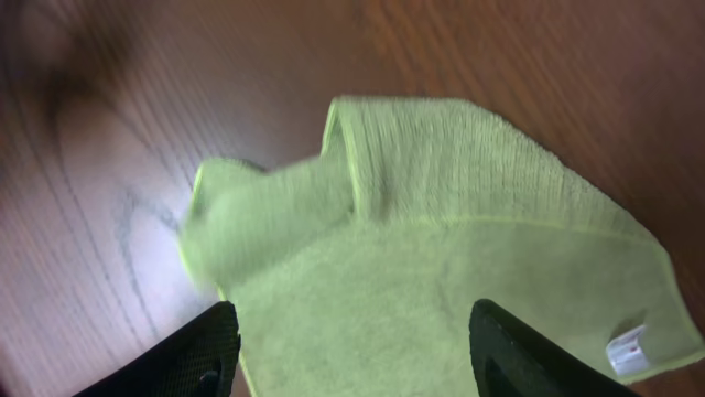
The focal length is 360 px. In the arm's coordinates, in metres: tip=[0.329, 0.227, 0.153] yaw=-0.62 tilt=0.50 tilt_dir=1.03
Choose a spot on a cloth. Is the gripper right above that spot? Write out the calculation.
Cloth: pixel (442, 243)
Spot straight below the gripper: (360, 260)
Offset right in the picture ≈ 0.059 m
Offset up in the picture ≈ 0.012 m
Picture right, in the arm's axes = (cos(yaw), sin(yaw)) = (cos(-0.62), sin(-0.62)) = (0.814, -0.581)
Picture up, in the arm's axes = (-sin(yaw), cos(yaw)) = (0.581, 0.814)
Move = offset right · picture right + offset up · picture up = 0.059 · (0.814, -0.581) + 0.012 · (0.581, 0.814) = (0.055, -0.025) m
Target = tip + move = (0.329, 0.227) + (0.055, -0.025) = (0.384, 0.202) m
Distance to move = √(0.055² + (-0.025)²) = 0.060 m
Lined up (within 0.02 m)? 0.060 ≥ 0.02, so no
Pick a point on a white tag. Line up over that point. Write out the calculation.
White tag: pixel (626, 353)
Spot straight below the gripper: (360, 260)
Offset right in the picture ≈ 0.184 m
Offset up in the picture ≈ -0.063 m
Picture right, in the arm's axes = (cos(yaw), sin(yaw)) = (cos(-0.62), sin(-0.62)) = (0.814, -0.581)
Picture up, in the arm's axes = (-sin(yaw), cos(yaw)) = (0.581, 0.814)
Move = offset right · picture right + offset up · picture up = 0.184 · (0.814, -0.581) + (-0.063) · (0.581, 0.814) = (0.113, -0.158) m
Target = tip + move = (0.329, 0.227) + (0.113, -0.158) = (0.442, 0.069) m
Distance to move = √(0.113² + (-0.158)²) = 0.194 m
Already lined up (within 0.02 m)? 0.194 ≥ 0.02, so no
